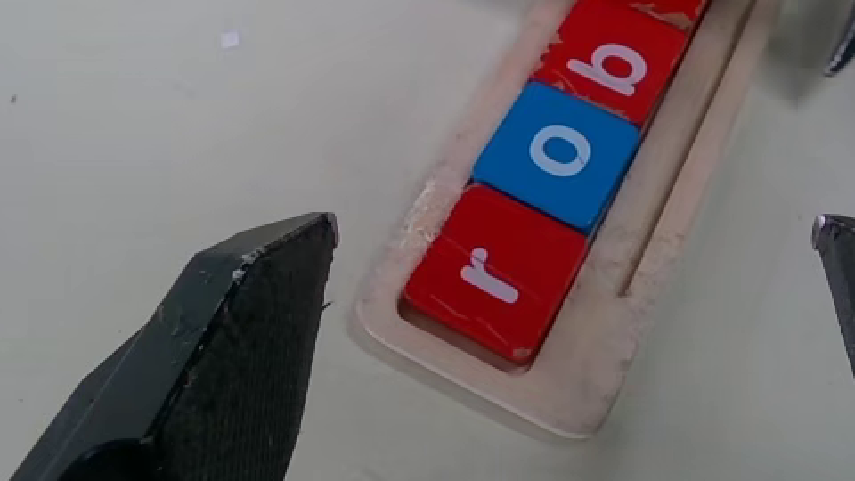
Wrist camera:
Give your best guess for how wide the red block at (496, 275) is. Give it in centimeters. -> 3.1
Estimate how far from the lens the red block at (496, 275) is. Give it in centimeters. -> 15.5
